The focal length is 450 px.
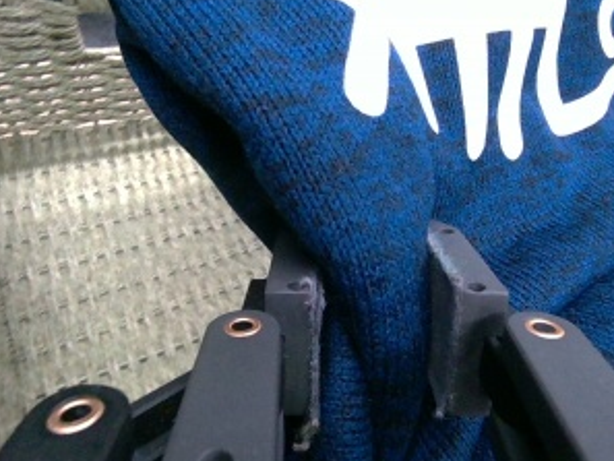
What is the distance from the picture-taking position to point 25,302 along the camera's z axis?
0.891 ft

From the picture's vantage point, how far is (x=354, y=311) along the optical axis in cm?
8.4

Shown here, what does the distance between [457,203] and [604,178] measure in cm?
6.4

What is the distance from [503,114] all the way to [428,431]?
81mm

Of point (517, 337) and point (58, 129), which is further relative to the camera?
point (58, 129)

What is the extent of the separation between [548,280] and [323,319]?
0.06m

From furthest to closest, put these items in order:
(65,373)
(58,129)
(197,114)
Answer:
(58,129)
(65,373)
(197,114)

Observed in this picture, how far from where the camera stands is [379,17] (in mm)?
91

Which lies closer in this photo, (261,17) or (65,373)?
(261,17)

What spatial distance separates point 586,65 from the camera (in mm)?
136

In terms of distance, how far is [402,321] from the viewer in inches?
3.34

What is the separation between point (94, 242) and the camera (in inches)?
11.86

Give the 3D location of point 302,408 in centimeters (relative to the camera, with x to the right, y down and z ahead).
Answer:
(-0.1, 3.1, 7.8)

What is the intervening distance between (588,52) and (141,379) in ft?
0.86

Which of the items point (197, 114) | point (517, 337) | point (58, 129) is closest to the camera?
point (517, 337)

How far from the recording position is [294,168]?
0.257 ft

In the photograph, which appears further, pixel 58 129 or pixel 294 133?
pixel 58 129

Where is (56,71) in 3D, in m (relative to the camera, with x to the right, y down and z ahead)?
(-0.167, -0.107, 0.306)

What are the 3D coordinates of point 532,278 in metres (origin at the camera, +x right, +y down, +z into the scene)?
(0.056, 0.012, 0.109)

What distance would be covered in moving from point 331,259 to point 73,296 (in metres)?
0.25

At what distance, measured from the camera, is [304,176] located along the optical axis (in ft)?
0.26

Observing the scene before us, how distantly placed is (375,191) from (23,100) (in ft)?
1.05

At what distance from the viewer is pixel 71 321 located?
0.27m
